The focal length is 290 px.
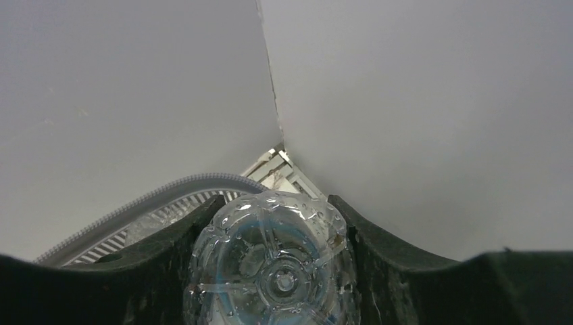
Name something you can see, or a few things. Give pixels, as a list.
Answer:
- clear bottle [273,274]

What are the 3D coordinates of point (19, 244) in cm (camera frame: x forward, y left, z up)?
(33.8, 31.5, -9.4)

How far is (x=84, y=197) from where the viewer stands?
0.355 meters

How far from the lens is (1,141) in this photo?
0.258 meters

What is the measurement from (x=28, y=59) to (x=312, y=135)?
0.337m

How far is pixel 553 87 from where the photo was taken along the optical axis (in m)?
0.157

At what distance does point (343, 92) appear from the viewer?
12.60 inches

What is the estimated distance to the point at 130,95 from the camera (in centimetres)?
30.9

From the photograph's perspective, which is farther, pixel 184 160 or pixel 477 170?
pixel 184 160

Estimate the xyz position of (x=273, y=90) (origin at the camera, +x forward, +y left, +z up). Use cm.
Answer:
(47.0, 2.3, 11.9)

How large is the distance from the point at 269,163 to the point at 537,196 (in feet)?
1.450

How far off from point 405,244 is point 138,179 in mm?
394

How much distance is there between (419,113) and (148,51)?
0.264 m

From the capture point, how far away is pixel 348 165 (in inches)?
16.56

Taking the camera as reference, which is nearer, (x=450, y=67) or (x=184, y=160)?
(x=450, y=67)

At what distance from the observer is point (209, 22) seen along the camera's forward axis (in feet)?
1.019

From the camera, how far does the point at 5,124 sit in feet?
0.821

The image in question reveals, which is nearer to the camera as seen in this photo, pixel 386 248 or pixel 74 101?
pixel 386 248
